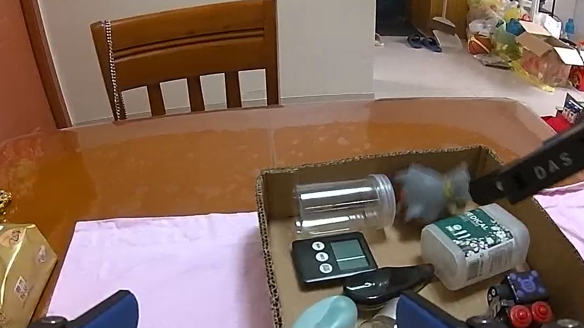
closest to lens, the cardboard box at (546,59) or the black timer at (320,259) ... the black timer
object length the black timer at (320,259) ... 7.0 centimetres
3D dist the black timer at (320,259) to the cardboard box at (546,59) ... 308.9 centimetres
